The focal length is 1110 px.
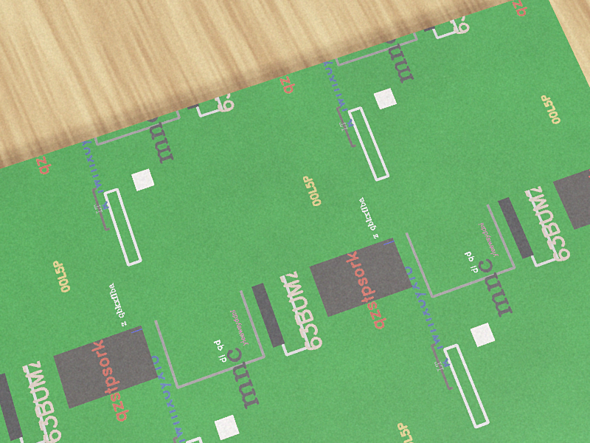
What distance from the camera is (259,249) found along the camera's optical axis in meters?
0.385

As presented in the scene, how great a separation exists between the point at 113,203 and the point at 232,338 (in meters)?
0.064

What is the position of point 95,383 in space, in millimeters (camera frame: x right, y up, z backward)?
(-67, -54, -371)

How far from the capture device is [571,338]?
37.7 centimetres

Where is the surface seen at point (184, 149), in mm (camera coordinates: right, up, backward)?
(-39, 26, -395)

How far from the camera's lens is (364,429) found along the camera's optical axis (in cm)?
36.7

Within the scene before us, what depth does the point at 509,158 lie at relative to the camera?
1.296 feet

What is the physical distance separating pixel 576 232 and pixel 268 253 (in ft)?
0.352

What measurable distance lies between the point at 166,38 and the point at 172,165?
2.26 inches

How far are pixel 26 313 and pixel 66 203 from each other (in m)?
0.041

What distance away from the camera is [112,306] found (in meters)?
0.378

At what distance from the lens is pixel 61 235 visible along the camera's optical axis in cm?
38.6

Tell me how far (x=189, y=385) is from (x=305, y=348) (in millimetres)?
41

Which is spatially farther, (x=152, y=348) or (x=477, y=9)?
(x=477, y=9)

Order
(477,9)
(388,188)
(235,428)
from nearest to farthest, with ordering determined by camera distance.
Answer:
(235,428)
(388,188)
(477,9)

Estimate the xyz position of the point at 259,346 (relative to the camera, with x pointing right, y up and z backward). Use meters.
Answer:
(-0.012, -0.042, -0.375)

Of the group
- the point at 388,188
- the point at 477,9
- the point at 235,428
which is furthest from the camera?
the point at 477,9

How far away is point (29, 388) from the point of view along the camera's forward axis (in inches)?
14.58

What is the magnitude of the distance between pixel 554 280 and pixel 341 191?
80 mm

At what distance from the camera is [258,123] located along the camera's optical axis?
0.398m

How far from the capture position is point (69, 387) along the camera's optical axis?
1.216ft

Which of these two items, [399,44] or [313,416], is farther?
[399,44]
